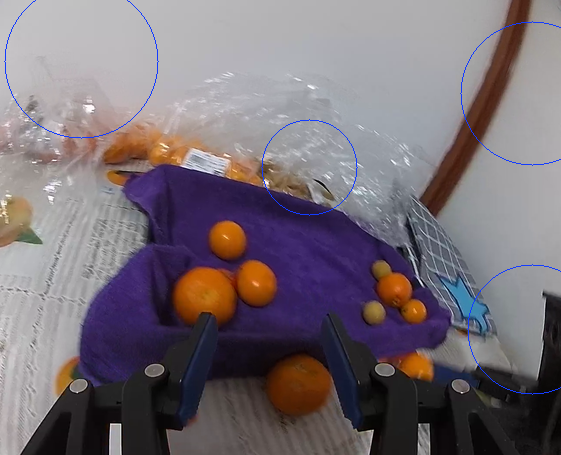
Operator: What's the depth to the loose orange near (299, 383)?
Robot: Close to 13.7cm.
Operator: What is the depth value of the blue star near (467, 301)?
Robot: About 40.3cm.
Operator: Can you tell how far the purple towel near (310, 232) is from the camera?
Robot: Estimated at 36.1cm.
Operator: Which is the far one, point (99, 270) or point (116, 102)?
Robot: It would be point (116, 102).
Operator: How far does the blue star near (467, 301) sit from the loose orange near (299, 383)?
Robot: They're about 43.9cm apart.
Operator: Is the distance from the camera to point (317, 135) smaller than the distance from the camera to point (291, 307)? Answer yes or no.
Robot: No
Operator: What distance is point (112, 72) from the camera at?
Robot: 30.6cm, roughly.
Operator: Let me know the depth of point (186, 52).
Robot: Roughly 33.9cm from the viewpoint.
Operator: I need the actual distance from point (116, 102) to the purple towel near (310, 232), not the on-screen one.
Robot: 37.0cm or so.
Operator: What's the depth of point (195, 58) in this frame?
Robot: Somewhere near 35.1cm.
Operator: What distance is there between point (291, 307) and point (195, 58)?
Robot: approx 39.2cm
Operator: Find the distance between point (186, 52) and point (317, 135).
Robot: I'd say 25.6cm.
